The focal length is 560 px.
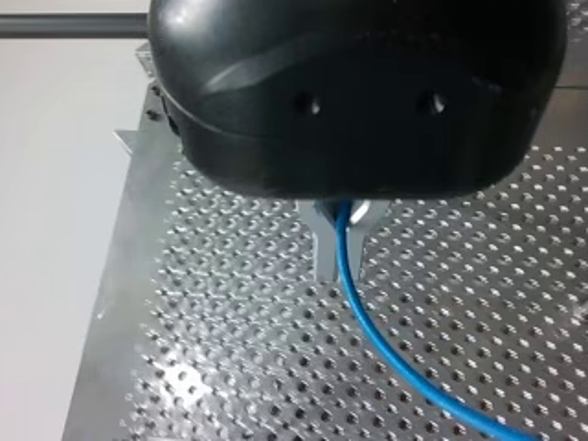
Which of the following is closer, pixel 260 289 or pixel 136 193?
pixel 260 289

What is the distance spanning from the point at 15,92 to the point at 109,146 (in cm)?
14.3

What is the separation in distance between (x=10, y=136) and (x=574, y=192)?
55.9 cm

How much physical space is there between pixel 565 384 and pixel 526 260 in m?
0.103

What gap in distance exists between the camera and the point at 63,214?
1.793 feet

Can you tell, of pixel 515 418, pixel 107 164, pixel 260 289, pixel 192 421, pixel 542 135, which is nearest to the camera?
pixel 515 418

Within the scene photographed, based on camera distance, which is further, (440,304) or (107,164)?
(107,164)

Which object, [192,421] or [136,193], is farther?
[136,193]

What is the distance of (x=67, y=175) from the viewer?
0.566m

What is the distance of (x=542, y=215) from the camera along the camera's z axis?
48.2cm

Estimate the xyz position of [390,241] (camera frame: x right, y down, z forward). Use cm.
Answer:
(8.5, 1.9, 48.9)

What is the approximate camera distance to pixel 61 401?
1.526ft

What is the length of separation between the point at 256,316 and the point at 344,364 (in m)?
0.084

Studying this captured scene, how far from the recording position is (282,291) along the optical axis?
1.578 feet

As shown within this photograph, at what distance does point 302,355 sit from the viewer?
0.455 m

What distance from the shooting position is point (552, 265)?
0.466 metres

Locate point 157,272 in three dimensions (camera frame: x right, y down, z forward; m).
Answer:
(-0.123, 0.047, 0.503)

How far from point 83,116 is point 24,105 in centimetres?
7.3

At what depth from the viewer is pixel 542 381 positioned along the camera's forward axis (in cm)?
42.6

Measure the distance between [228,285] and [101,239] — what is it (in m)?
0.137

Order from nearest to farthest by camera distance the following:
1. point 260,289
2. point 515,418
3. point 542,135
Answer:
point 515,418, point 260,289, point 542,135

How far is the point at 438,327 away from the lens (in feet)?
1.482

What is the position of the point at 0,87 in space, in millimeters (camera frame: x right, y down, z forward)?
(-329, -149, 633)
